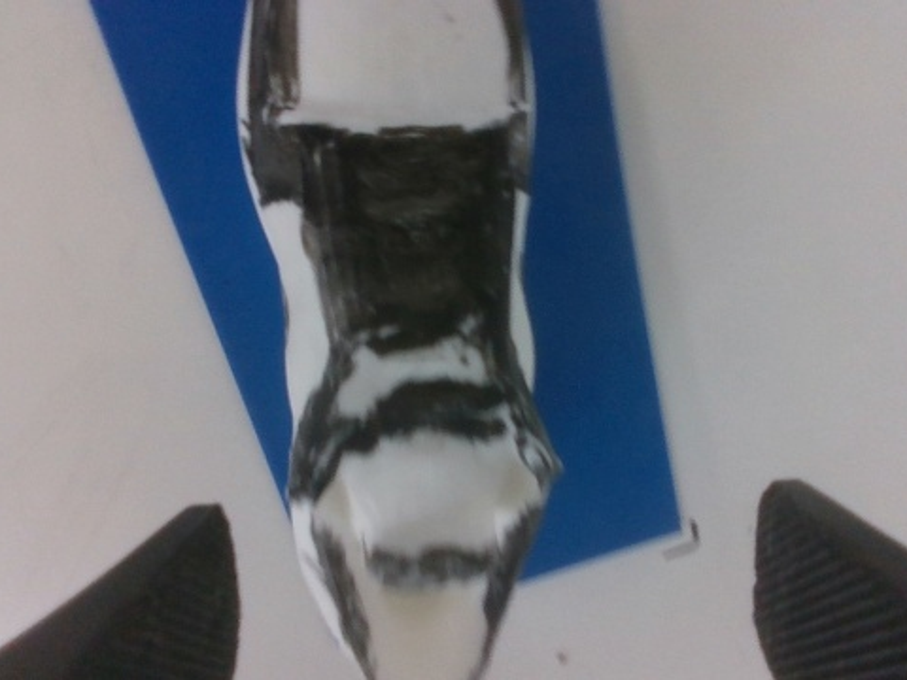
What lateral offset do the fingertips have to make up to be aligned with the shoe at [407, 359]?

About 1.7 cm to the left.

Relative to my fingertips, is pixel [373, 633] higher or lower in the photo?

Pixel [373, 633] is lower in the photo.

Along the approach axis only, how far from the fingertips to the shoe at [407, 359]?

I'd say 3.4 cm.

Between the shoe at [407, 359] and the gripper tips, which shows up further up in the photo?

The shoe at [407, 359] is further up in the photo.

